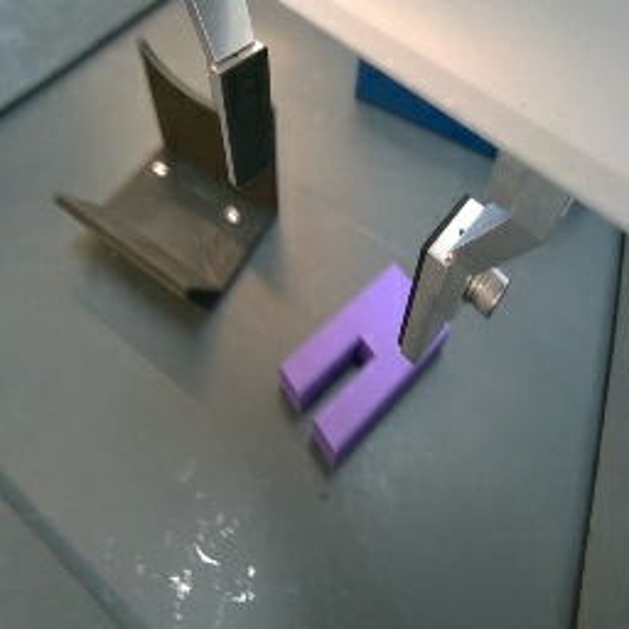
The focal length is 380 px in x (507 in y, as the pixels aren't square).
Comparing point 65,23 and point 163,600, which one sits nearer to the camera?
point 163,600

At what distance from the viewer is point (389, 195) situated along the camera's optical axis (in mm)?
327

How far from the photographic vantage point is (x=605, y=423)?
0.235 metres

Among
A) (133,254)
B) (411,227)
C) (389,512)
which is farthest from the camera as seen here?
(411,227)

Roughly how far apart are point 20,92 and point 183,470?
0.334 meters

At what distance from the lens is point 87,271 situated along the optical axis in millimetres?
284

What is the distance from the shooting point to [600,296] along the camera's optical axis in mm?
287

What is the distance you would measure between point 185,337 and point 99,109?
0.226 meters

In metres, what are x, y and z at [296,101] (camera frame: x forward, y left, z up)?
(0.381, 0.011, 0.159)

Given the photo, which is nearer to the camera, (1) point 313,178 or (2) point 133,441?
(2) point 133,441

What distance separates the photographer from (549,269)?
0.297m

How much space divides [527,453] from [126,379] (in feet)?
0.836

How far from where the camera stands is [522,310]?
0.280 metres

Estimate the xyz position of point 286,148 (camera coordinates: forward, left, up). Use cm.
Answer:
(35.0, 1.9, 11.4)

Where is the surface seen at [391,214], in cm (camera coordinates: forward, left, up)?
(31.7, -7.0, 6.2)

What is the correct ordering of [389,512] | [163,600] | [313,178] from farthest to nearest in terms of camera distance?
1. [313,178]
2. [389,512]
3. [163,600]

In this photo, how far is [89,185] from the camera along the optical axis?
323mm

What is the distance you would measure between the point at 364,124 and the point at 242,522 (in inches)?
11.33

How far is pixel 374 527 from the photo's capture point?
0.214 metres

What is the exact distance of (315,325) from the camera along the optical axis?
0.269m

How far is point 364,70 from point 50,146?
0.968ft

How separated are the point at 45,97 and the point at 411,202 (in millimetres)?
360
